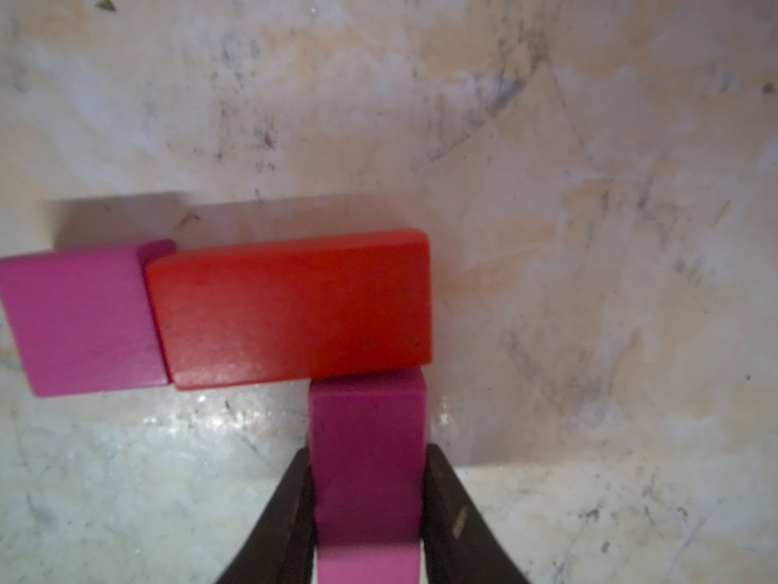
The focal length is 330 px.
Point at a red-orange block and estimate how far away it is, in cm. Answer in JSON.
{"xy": [318, 307], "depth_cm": 7.4}
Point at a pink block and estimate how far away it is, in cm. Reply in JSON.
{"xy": [366, 410], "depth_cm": 7.8}
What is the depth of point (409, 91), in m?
0.079
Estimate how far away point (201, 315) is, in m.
0.073
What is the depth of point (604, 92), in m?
0.081
